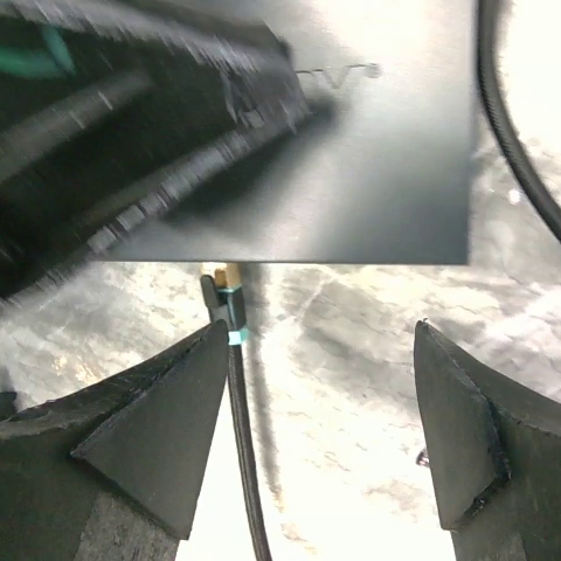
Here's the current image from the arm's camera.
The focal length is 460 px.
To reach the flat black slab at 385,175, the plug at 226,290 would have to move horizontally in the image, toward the right.
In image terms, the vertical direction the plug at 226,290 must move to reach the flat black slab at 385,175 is up.
